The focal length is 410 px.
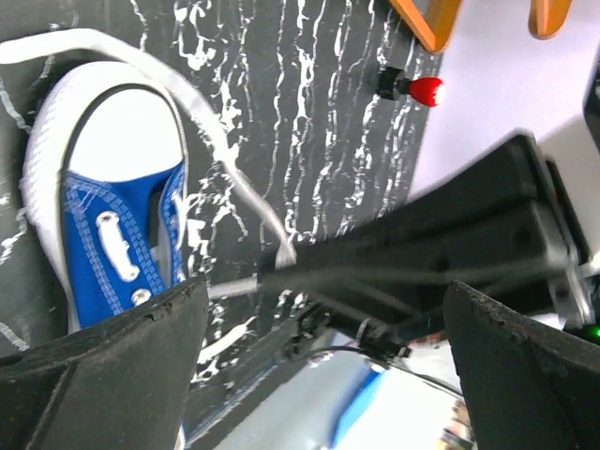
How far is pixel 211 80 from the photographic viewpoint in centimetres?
30.1

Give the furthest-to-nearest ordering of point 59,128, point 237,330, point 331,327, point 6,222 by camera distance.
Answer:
point 331,327 > point 237,330 > point 6,222 > point 59,128

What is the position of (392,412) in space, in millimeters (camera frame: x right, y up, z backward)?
(310, -626, -1325)

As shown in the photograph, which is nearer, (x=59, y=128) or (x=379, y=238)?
(x=379, y=238)

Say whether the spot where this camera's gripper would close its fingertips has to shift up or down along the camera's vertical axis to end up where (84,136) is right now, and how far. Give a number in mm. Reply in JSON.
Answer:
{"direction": "up", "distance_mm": 63}

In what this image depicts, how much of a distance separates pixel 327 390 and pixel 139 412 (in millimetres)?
758

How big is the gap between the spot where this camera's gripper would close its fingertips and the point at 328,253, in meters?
0.030

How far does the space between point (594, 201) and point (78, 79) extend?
236 mm

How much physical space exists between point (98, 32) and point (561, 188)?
0.243 metres

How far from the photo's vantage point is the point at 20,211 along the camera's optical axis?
22.9 centimetres

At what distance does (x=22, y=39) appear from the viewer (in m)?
0.203

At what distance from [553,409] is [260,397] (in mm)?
529

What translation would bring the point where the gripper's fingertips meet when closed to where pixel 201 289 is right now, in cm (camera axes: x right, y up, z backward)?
(-4.2, -0.2, 1.1)

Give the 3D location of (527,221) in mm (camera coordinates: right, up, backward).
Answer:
(83, 1, -142)

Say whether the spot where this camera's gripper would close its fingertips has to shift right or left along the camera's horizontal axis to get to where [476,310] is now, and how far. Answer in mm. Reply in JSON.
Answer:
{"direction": "right", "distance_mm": 39}

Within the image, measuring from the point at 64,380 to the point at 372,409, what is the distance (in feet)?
3.904

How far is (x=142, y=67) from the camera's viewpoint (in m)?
0.255

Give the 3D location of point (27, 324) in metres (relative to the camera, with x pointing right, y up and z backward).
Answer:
(-0.164, -0.060, -0.254)

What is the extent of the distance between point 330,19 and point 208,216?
22.2cm

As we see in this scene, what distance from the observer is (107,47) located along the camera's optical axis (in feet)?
0.769

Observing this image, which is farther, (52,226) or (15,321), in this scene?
(15,321)

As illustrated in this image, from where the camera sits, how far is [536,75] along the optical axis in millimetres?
621

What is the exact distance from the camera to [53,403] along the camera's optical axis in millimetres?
68

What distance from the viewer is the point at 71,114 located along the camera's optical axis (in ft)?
0.659

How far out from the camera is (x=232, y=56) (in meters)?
0.309

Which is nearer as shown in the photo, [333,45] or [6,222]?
[6,222]

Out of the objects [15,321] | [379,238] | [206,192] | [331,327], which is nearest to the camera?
[379,238]
